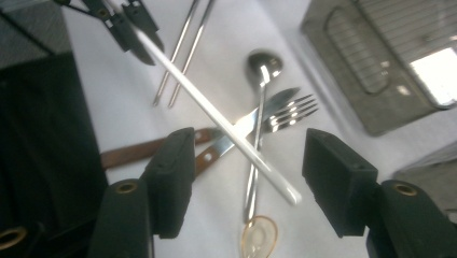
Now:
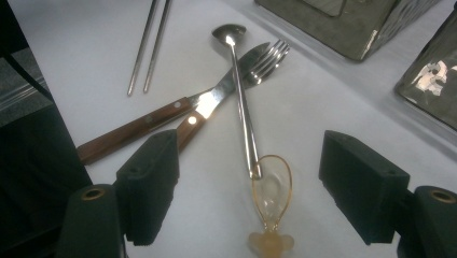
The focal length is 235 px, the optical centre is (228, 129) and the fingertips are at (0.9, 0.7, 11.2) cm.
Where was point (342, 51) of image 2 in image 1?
[363, 118]
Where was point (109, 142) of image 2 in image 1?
[131, 155]
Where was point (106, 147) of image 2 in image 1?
[128, 159]
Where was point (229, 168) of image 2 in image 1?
[228, 208]
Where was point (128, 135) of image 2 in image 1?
[149, 154]
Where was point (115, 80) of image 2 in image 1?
[143, 85]
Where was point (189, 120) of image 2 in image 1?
[205, 156]
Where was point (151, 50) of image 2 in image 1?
[184, 59]
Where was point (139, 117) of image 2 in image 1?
[161, 138]
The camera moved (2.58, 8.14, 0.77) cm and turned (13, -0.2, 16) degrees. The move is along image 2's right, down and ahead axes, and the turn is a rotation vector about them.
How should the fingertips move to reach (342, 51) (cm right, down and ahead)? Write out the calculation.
Same point in image 1: (363, 118)
Lens distortion: small
Corrected for the turn = (363, 118) rotated by (-13, 0.2, -16) degrees = (363, 134)
Shift in y = 134 - 51 = 83 px
Pixels from centre = 134 - 129 = 5 px
Depth = (focal length · move down - pixels from centre · move ahead) / shift = (235 · 8.14 - 5 · 0.77) / 83 = (1912.9 - 3.85) / 83 = 1909.05 / 83 = 23.0 cm
Right of the camera = (x - centre x) · depth / focal length = (342 - 228) · 23.0 / 235 = 11.2 cm
Down from the camera = (y - centre y) · depth / focal length = (51 - 129) · 23.0 / 235 = -7.6 cm
Offset = (right, down, depth) - fingertips = (11.2, -7.6, 23.0) - (0.9, 0.7, 11.2) = (10.3, -8.3, 11.8) cm
Between the fingers? no
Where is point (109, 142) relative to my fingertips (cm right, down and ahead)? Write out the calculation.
Same point in image 1: (131, 155)
Lens distortion: small
Corrected for the turn = (131, 155) rotated by (-13, 0.2, -16) degrees = (145, 239)
Shift in y = 239 - 142 = 97 px
Pixels from centre = 239 - 129 = 110 px
Depth = (focal length · move down - pixels from centre · move ahead) / shift = (235 · 8.14 - 110 · 0.77) / 97 = (1912.9 - 84.7) / 97 = 1828.2 / 97 = 18.8 cm
Right of the camera = (x - centre x) · depth / focal length = (109 - 228) · 18.8 / 235 = -9.5 cm
Down from the camera = (y - centre y) · depth / focal length = (142 - 129) · 18.8 / 235 = 1.0 cm
Offset = (right, down, depth) - fingertips = (-9.5, 1.0, 18.8) - (0.9, 0.7, 11.2) = (-10.4, 0.3, 7.6) cm
Between the fingers? no
